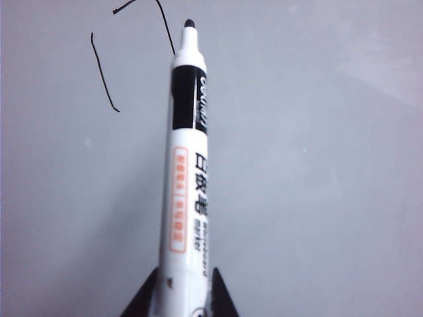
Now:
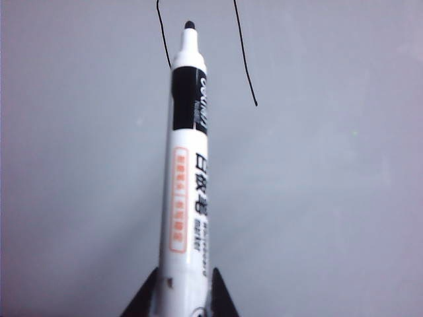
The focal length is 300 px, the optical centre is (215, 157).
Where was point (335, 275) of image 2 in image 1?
[294, 295]
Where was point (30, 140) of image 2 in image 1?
out of view
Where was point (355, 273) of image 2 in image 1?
[312, 291]
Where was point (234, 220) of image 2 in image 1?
hidden
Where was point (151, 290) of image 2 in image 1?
on the gripper
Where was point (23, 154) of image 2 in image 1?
out of view
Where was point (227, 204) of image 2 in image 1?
hidden
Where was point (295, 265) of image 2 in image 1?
[256, 289]
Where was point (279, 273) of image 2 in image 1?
[240, 299]
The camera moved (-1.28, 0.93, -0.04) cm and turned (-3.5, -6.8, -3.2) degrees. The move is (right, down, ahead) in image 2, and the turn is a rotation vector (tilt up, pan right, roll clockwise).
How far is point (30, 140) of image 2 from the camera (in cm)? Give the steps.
Same point in image 1: out of view, so can't triangulate
Depth ≈ 38.0 cm
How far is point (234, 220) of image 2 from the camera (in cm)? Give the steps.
Same point in image 1: hidden, so can't triangulate
Depth ≈ 36.1 cm
